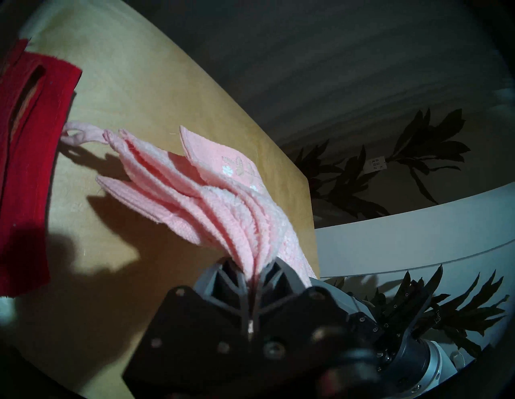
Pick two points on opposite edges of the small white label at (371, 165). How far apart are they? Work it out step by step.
Real size ≈ 12.7 cm
Endpoints: (363, 167), (385, 162)
Size in pixels = √((385 − 363)² + (167 − 162)²) = 23 px
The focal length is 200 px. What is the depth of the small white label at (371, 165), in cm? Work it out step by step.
Distance = focal length × real size / size in pixels = 200 × 12.7 / 23 = 110.4 cm
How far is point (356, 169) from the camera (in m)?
1.075
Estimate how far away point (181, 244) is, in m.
0.213
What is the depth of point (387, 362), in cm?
12.7
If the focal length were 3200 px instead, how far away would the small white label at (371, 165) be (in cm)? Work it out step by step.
Distance = focal length × real size / size in pixels = 3200 × 12.7 / 23 = 1767.0 cm
